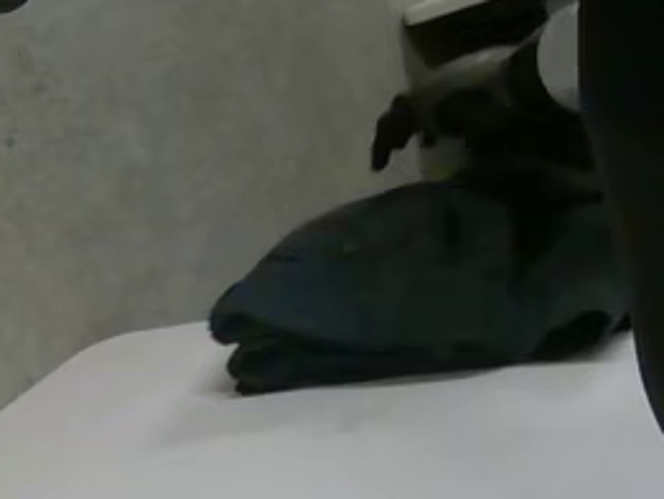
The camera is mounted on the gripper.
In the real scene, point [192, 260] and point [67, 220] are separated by 207mm, point to point.
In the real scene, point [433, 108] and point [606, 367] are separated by 246mm, point to point.
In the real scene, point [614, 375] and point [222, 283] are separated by 699mm, point to point.
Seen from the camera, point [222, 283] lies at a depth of 1194mm.
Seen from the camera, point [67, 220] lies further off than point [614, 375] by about 419mm.
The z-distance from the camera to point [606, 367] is 567mm.
